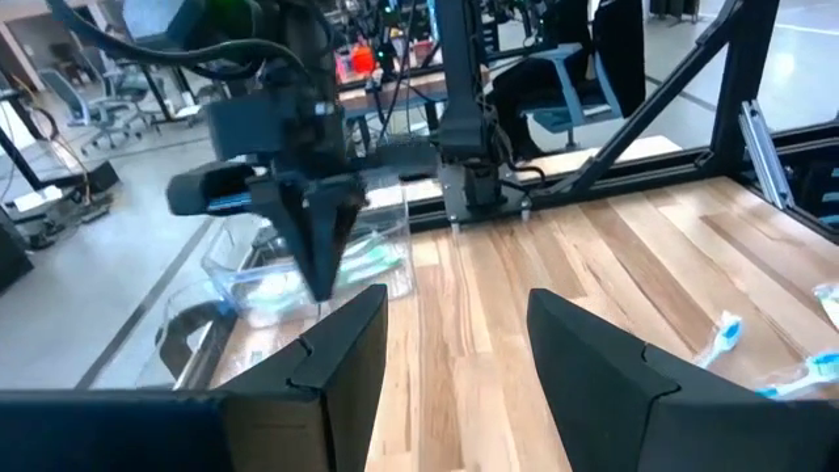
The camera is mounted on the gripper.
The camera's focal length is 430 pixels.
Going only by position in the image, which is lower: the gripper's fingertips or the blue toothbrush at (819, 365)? the blue toothbrush at (819, 365)
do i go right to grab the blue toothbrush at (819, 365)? yes
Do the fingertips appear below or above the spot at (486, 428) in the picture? above
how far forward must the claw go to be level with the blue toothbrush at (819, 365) 0.196 m
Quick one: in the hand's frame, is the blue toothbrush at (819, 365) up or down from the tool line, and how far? down by 0.161 m
